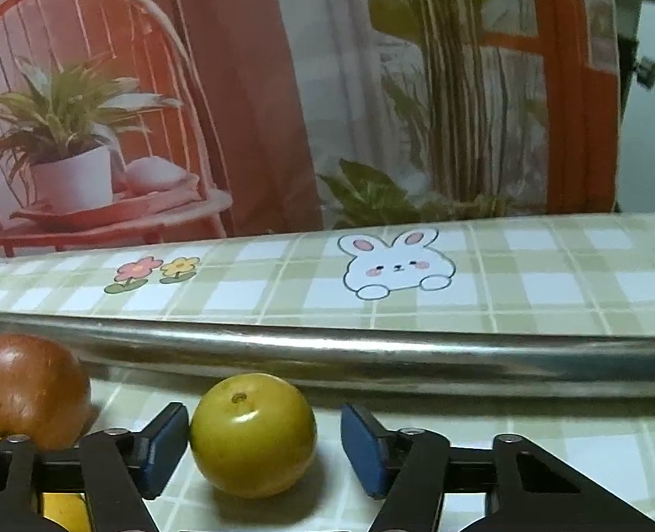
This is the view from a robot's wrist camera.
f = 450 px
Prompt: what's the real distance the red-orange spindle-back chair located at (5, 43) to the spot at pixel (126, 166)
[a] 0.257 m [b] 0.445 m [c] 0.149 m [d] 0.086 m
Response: a

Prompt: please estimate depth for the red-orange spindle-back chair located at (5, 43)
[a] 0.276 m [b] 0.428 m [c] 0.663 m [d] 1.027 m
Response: b

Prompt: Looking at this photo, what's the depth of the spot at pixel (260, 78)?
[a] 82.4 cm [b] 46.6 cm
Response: b

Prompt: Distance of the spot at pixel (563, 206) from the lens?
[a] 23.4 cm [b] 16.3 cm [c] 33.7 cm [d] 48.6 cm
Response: d

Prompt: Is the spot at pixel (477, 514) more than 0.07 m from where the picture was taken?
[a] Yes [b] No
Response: a

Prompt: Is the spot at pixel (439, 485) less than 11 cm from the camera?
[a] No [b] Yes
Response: b

